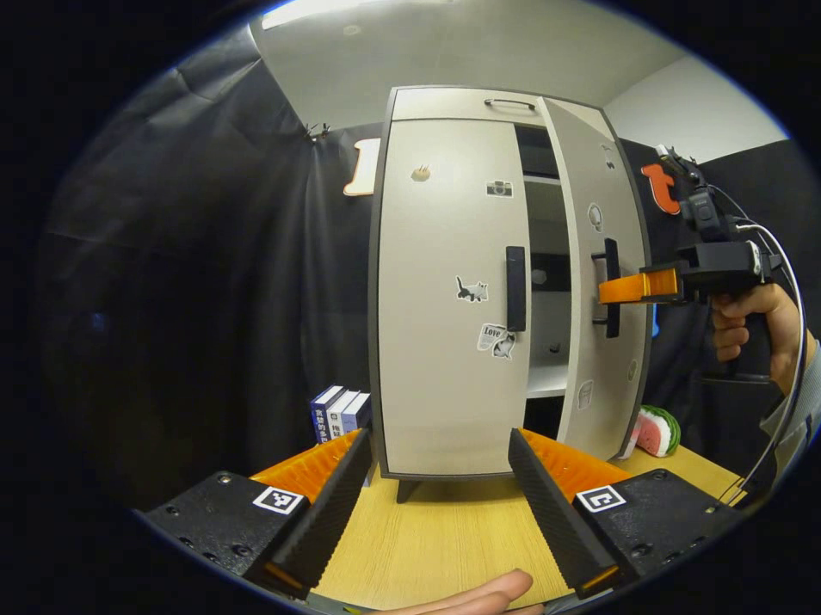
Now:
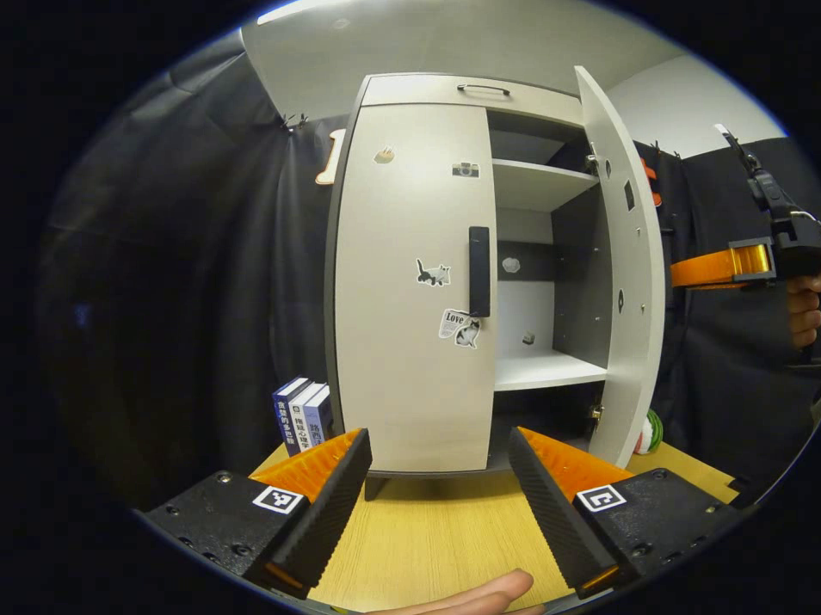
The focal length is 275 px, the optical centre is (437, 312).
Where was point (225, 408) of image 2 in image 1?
[258, 415]
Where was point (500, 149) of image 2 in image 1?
[529, 165]
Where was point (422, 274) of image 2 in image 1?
[462, 291]
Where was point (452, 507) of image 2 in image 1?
[480, 508]
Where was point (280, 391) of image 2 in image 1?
[317, 399]
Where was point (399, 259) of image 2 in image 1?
[439, 276]
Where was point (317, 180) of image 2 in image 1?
[345, 191]
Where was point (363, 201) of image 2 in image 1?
[402, 219]
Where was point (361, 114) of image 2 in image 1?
[393, 129]
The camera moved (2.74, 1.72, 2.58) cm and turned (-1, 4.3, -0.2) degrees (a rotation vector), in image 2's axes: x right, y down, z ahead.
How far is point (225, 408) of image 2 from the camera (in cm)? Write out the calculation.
In image 1: (258, 415)
Lens distortion: too large to triangulate
Depth by eye: about 52.2 cm
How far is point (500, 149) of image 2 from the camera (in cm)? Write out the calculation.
In image 1: (529, 165)
Lens distortion: too large to triangulate
Depth by eye: about 57.3 cm
